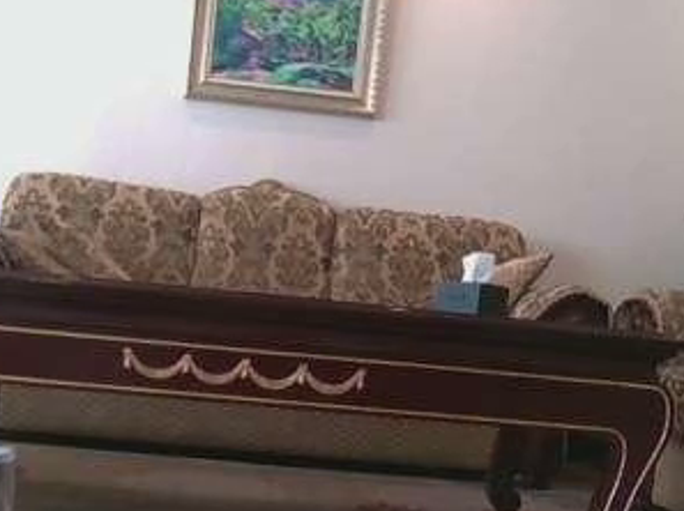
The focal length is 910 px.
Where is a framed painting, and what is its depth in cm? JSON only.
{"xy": [289, 19], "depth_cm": 372.5}
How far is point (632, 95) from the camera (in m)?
3.834
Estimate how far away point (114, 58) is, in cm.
370.7
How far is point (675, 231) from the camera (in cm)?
387.5
